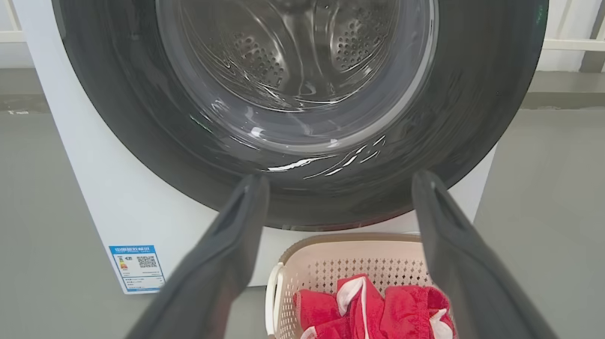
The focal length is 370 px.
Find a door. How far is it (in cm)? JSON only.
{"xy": [481, 51], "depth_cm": 43.3}
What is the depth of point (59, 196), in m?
0.899
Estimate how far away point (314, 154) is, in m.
0.510
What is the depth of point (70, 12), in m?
0.372
